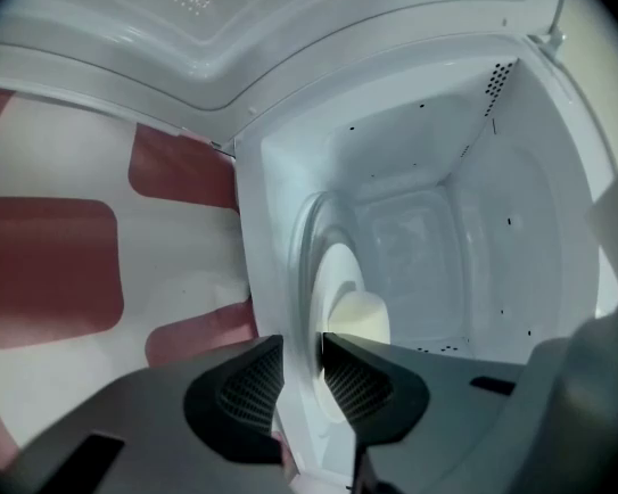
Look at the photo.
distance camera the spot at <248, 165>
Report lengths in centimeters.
11.1 cm

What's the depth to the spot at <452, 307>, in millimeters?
249 mm

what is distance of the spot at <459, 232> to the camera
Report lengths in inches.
9.4 in

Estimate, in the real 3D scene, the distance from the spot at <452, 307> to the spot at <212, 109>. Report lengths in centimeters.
40.1 cm

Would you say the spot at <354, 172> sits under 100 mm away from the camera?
no

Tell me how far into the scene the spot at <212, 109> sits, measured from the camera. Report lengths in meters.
0.075 m

